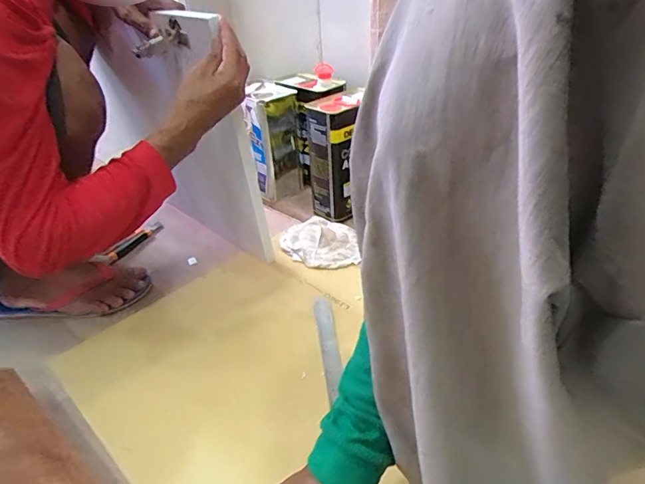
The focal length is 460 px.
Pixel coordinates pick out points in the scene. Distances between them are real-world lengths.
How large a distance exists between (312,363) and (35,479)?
0.351m

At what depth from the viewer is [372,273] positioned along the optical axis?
223 mm

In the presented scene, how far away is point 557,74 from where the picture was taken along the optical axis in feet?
0.414

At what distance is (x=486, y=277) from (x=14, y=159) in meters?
0.514

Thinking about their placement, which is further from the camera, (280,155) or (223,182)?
(280,155)

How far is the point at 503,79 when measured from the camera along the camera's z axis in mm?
147

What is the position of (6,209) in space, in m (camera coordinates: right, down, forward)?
(-0.352, -0.037, 0.510)

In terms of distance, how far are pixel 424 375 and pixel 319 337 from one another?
0.517 m

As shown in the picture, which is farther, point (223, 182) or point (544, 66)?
point (223, 182)

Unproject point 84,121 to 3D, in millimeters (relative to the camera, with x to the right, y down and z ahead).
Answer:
(-323, -163, 622)

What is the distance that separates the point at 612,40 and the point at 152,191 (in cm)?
58.2

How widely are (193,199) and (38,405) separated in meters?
0.373

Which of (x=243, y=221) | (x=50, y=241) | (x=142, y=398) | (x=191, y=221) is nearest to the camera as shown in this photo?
(x=50, y=241)

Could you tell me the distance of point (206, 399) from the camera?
0.640m

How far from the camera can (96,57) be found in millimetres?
1036

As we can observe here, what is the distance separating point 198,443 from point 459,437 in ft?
1.534

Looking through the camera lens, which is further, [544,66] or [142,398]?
[142,398]

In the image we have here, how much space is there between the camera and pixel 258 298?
31.81 inches

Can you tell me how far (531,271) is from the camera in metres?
0.132

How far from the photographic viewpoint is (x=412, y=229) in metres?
0.182

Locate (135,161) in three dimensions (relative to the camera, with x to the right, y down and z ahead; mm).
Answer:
(-244, -105, 599)

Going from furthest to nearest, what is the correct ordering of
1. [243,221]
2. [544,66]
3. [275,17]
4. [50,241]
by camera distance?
1. [275,17]
2. [243,221]
3. [50,241]
4. [544,66]

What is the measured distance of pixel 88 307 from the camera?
769 millimetres
